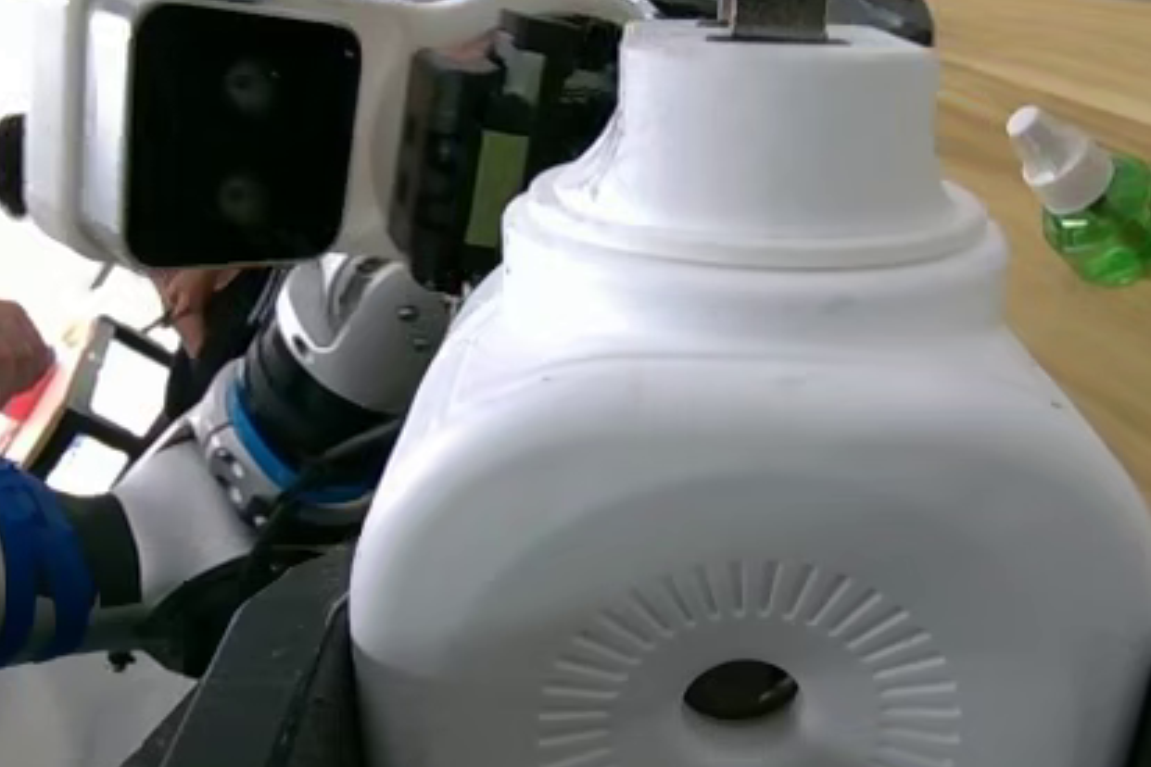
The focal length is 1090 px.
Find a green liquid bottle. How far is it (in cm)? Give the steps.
Location: (1113, 223)
Opposite edges: (1043, 231), (1121, 152)
Size in the image = √((1121 − 1043)² + (231 − 152)²) = 111 px
Actual size ≈ 3.8 cm
Distance = focal length × actual size / size in the image = 1090 × 3.8 / 111 = 37.3 cm
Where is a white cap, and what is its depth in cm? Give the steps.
Location: (1068, 170)
Opposite edges: (1012, 116), (1095, 198)
Size in the image = √((1095 − 1012)² + (198 − 116)²) = 117 px
Actual size ≈ 4.2 cm
Distance = focal length × actual size / size in the image = 1090 × 4.2 / 117 = 39.1 cm
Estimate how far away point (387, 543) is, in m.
0.072
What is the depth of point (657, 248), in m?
0.069
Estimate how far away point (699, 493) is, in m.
0.069
